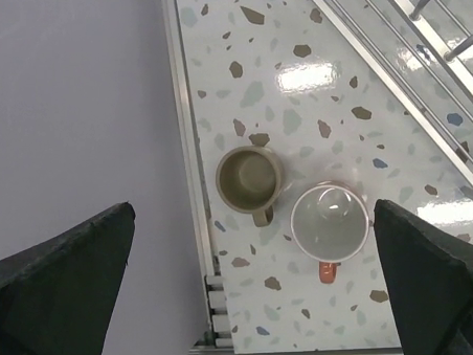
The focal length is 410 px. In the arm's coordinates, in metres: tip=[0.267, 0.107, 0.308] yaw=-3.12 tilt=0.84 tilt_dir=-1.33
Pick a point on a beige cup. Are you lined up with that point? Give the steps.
Beige cup: pixel (247, 179)
Going straight down, the gripper lands at: (331, 153)
Offset right in the image: about -0.091 m
Offset up in the image: about -0.030 m
Image right, in the arm's axes = (cos(yaw), sin(yaw)) = (cos(-3.12), sin(-3.12)) = (-1.000, -0.022)
Image up, in the arm's axes = (-sin(yaw), cos(yaw)) = (0.022, -1.000)
Move = offset right * image right + offset up * image up = -0.091 * (-1.000, -0.022) + (-0.030) * (0.022, -1.000) = (0.090, 0.032) m
New position = tip + move = (0.267, 0.107) + (0.090, 0.032) = (0.357, 0.139) m
Distance to move = sqrt(0.090^2 + 0.032^2) = 0.096 m
Lined up (within 0.02 m)? 0.096 >= 0.02, so no
